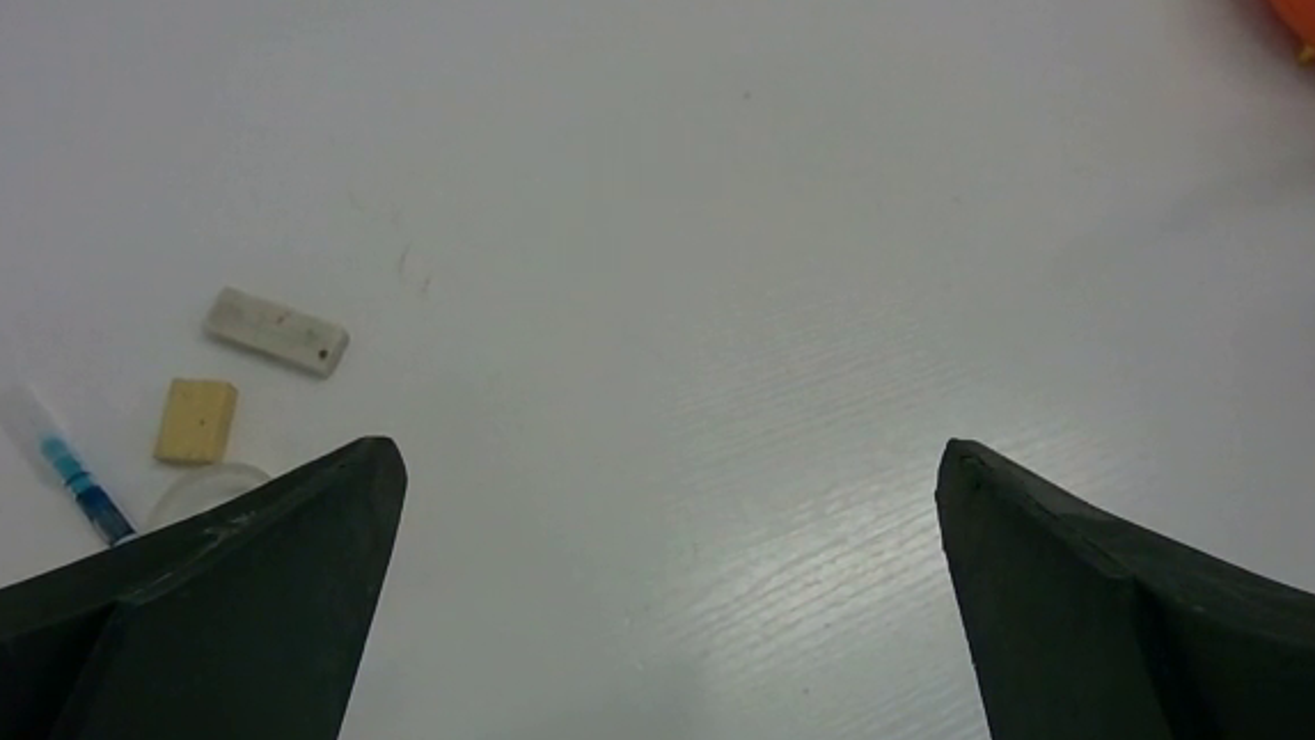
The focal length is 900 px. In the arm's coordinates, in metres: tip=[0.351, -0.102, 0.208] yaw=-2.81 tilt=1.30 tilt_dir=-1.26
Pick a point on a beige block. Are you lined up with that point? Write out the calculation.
Beige block: at (198, 404)
Where the gripper would land if lowered straight down: (639, 624)
Offset right in the image ~ -0.174 m
Offset up in the image ~ 0.079 m
Image right, in the arm's axes = (cos(yaw), sin(yaw)) = (cos(-2.81), sin(-2.81)) = (-0.946, -0.326)
Image up, in the arm's axes = (-sin(yaw), cos(yaw)) = (0.326, -0.946)
Move = offset right * image right + offset up * image up = -0.174 * (-0.946, -0.326) + 0.079 * (0.326, -0.946) = (0.190, -0.018) m
Target = tip + move = (0.351, -0.102) + (0.190, -0.018) = (0.541, -0.120) m
Length of the move = sqrt(0.190**2 + (-0.018)**2) = 0.191 m
Lined up (within 0.02 m)? 0.191 >= 0.02, so no
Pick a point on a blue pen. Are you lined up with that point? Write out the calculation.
Blue pen: at (30, 424)
Where the gripper would land if lowered straight down: (639, 624)
Offset right in the image ~ -0.240 m
Offset up in the image ~ 0.072 m
Image right, in the arm's axes = (cos(yaw), sin(yaw)) = (cos(-2.81), sin(-2.81)) = (-0.946, -0.326)
Image up, in the arm's axes = (-sin(yaw), cos(yaw)) = (0.326, -0.946)
Move = offset right * image right + offset up * image up = -0.240 * (-0.946, -0.326) + 0.072 * (0.326, -0.946) = (0.251, 0.010) m
Target = tip + move = (0.351, -0.102) + (0.251, 0.010) = (0.602, -0.092) m
Length of the move = sqrt(0.251**2 + 0.010**2) = 0.251 m
Lined up (within 0.02 m)? 0.251 >= 0.02, so no
